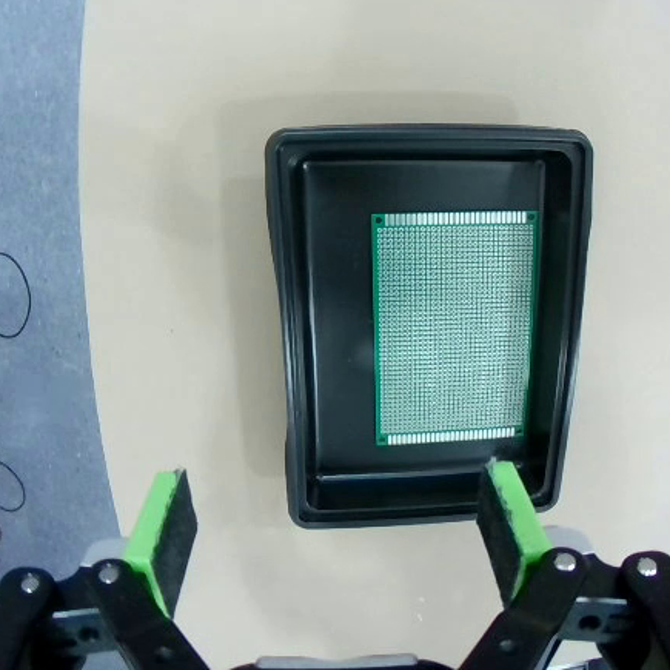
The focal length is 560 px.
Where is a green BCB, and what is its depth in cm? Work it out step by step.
Pixel: (452, 325)
Opposite edges: (375, 328), (532, 328)
Apparent span = 532 - 375 = 157 px
Real span ≈ 7.9 cm
Depth = focal length × real span / apparent span = 560 × 7.9 / 157 = 28.2 cm
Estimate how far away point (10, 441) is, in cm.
124.4
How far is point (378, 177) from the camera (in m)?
0.243
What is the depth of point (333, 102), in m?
0.236
